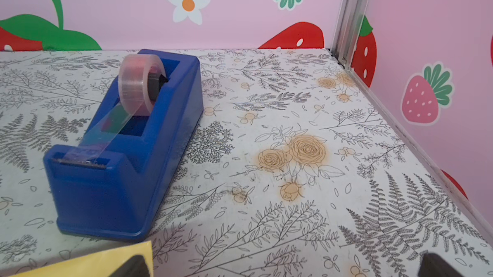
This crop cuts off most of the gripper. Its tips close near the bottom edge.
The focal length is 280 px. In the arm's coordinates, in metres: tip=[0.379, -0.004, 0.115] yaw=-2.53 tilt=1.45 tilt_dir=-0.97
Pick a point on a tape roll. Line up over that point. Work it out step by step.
Tape roll: pixel (141, 72)
Going straight down, the gripper lands: below the image
Error right in the image: about -0.114 m
Error up in the image: about 0.148 m
Image right, in the arm's axes = (cos(yaw), sin(yaw)) = (cos(-2.53), sin(-2.53)) = (-0.819, -0.574)
Image up, in the arm's axes = (-sin(yaw), cos(yaw)) = (0.574, -0.819)
Move = error right * image right + error up * image up = -0.114 * (-0.819, -0.574) + 0.148 * (0.574, -0.819) = (0.178, -0.056) m
Target = tip + move = (0.379, -0.004) + (0.178, -0.056) = (0.557, -0.060) m
Distance to move = sqrt(0.178^2 + (-0.056)^2) = 0.187 m
Already lined up (within 0.02 m)? 0.187 >= 0.02, so no
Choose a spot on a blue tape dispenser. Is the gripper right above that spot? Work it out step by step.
Blue tape dispenser: pixel (108, 177)
Going straight down, the gripper lands: below the image
Error right in the image: about -0.103 m
Error up in the image: about 0.069 m
Image right, in the arm's axes = (cos(yaw), sin(yaw)) = (cos(-2.53), sin(-2.53)) = (-0.819, -0.574)
Image up, in the arm's axes = (-sin(yaw), cos(yaw)) = (0.574, -0.819)
Move = error right * image right + error up * image up = -0.103 * (-0.819, -0.574) + 0.069 * (0.574, -0.819) = (0.124, 0.003) m
Target = tip + move = (0.379, -0.004) + (0.124, 0.003) = (0.503, -0.001) m
Distance to move = sqrt(0.124^2 + 0.003^2) = 0.124 m
Lined up (within 0.02 m)? 0.124 >= 0.02, so no
